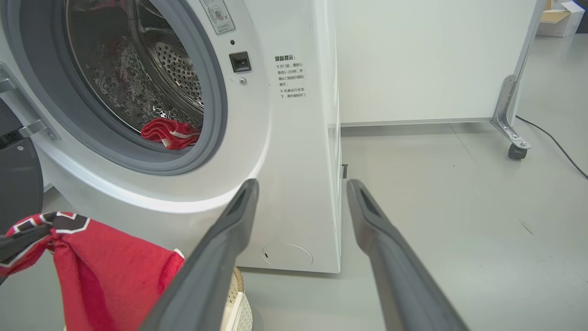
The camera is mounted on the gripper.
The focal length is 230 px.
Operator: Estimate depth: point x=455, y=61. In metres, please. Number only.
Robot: 0.675
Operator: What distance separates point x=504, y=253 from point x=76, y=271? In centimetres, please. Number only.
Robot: 70.1
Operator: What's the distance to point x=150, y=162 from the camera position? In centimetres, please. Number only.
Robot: 37.4
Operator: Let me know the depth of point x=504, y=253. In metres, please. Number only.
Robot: 0.464
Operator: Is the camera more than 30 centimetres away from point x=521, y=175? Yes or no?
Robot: Yes
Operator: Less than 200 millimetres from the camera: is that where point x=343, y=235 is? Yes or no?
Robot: No
